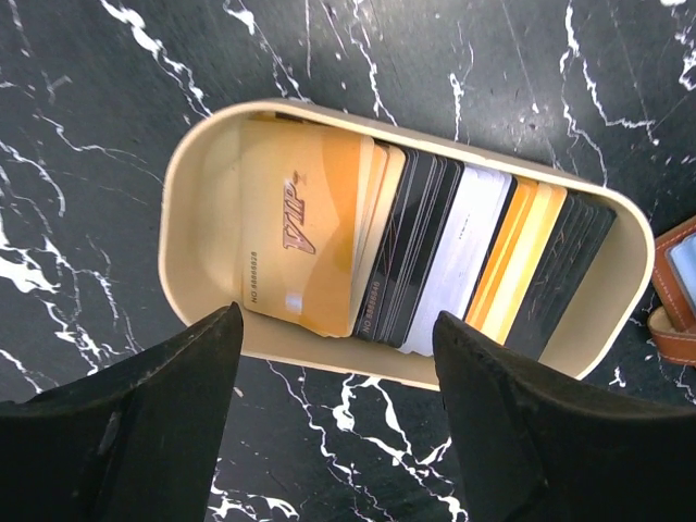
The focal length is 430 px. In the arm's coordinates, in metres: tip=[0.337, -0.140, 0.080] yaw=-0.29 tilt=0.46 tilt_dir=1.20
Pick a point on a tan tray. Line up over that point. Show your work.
Tan tray: at (199, 269)
Going straight down, the gripper lands at: (333, 282)
Error right in the picture ≈ -0.060 m
Error up in the picture ≈ -0.001 m
Picture right, in the arm's axes = (cos(yaw), sin(yaw)) = (cos(-0.29), sin(-0.29)) = (0.958, -0.286)
Picture up, in the arm's axes = (-sin(yaw), cos(yaw)) = (0.286, 0.958)
Move = error right × picture right + error up × picture up = -0.060 × (0.958, -0.286) + (-0.001) × (0.286, 0.958) = (-0.058, 0.016) m
Goal = tip + move = (0.337, -0.140) + (-0.058, 0.016) = (0.279, -0.124) m
Length of the move = √((-0.058)² + 0.016²) = 0.060 m
Lined up already (within 0.02 m)? 0.060 ≥ 0.02, so no
